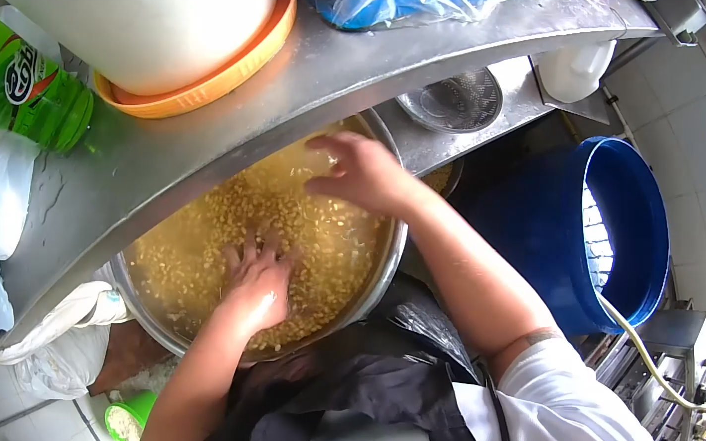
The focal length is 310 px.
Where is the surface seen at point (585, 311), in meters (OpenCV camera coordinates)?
(0.526, 0.196, 0.521)

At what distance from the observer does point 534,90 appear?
0.695 metres

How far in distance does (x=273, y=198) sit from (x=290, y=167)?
5.7 centimetres

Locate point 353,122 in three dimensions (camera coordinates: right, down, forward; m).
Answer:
(0.001, -0.159, 0.481)

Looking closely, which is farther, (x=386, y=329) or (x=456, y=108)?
(x=456, y=108)

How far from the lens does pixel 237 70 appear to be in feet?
0.451

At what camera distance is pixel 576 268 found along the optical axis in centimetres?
50.9

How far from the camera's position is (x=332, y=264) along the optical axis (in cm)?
45.9

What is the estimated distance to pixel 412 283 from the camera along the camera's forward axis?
2.043ft

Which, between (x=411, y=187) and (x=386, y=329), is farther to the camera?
(x=386, y=329)

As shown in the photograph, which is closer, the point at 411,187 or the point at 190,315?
the point at 411,187

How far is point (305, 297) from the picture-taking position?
1.444 feet

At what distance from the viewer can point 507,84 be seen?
0.699 metres

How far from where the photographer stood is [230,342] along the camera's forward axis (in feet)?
1.110

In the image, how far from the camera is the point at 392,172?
1.106 feet

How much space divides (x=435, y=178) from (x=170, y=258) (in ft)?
3.256

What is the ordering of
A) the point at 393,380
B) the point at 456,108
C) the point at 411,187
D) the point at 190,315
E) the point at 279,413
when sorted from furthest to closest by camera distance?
the point at 456,108 → the point at 190,315 → the point at 411,187 → the point at 393,380 → the point at 279,413

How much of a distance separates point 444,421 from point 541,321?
200mm

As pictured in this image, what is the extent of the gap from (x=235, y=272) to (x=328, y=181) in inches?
7.81

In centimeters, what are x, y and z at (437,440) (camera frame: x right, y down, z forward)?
(5.7, 14.8, 16.2)

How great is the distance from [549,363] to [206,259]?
0.472m

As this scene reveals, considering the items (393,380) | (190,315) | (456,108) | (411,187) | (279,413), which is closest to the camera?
(279,413)

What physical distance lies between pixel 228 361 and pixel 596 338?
1.020 metres
